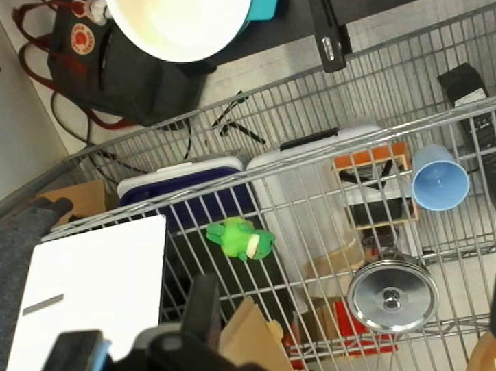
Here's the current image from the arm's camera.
[request] Is the lid narrow enough for fingers limited to a 4.1cm opening?
Options: No | Yes
[reply] No
[request] How far should the lid at (374, 300) move left/right, up/down and forward/back, in the camera's frame, to reach where the pot at (397, 256) is?
Options: right 2cm; up 5cm; back 2cm | left 2cm; down 5cm; back 2cm | left 2cm; up 5cm; back 2cm | right 2cm; down 5cm; back 2cm
[reply] right 2cm; up 5cm; back 2cm
